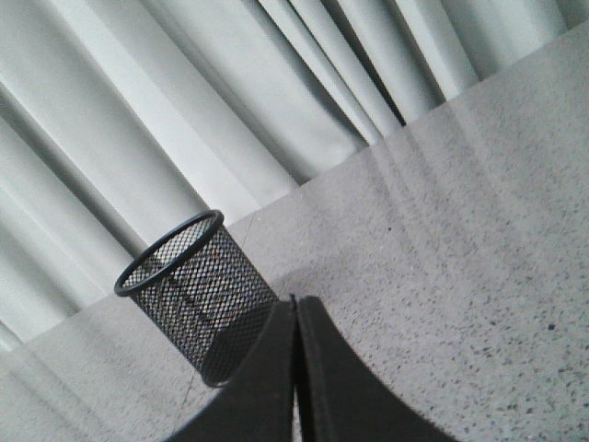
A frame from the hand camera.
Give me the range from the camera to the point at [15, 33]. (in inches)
23.3 in
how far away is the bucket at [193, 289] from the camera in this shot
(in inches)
11.2 in
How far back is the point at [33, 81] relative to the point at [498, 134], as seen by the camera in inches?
8.2 in
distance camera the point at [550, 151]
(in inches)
12.8 in
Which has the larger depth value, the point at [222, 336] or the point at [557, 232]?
the point at [222, 336]
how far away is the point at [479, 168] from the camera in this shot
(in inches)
14.5 in
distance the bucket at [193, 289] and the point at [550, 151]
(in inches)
10.5 in
